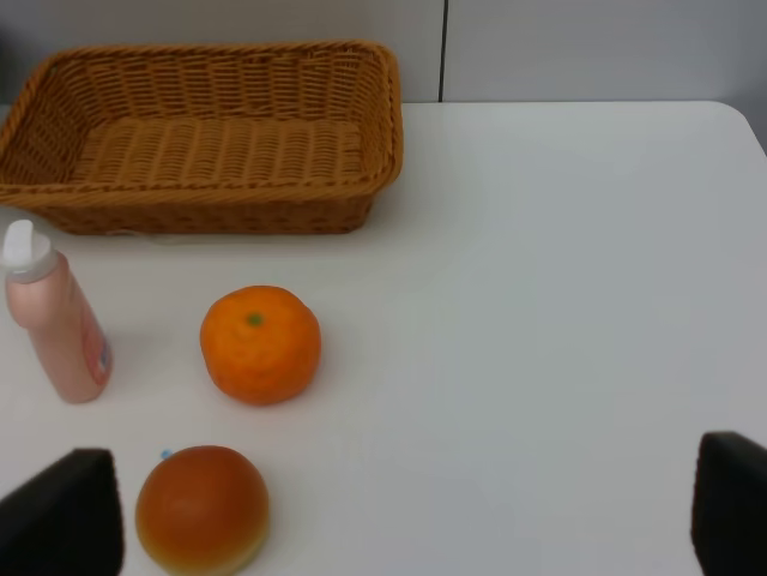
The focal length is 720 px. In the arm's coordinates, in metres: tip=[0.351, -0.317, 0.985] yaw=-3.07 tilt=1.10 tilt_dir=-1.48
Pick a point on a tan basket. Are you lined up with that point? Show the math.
Tan basket: at (205, 215)
Going straight down, the gripper lands: below the picture
Offset right in the picture ≈ -0.135 m
Offset up in the picture ≈ 0.322 m
Picture right, in the arm's axes = (cos(yaw), sin(yaw)) = (cos(-3.07), sin(-3.07)) = (-0.997, -0.072)
Picture up, in the arm's axes = (-sin(yaw), cos(yaw)) = (0.072, -0.997)
Move = offset right × picture right + offset up × picture up = -0.135 × (-0.997, -0.072) + 0.322 × (0.072, -0.997) = (0.158, -0.311) m
New position = tip + move = (0.351, -0.317) + (0.158, -0.311) = (0.509, -0.628) m
Distance to move = √(0.158² + (-0.311)²) = 0.349 m
Lined up (within 0.02 m)? 0.349 ≥ 0.02, so no
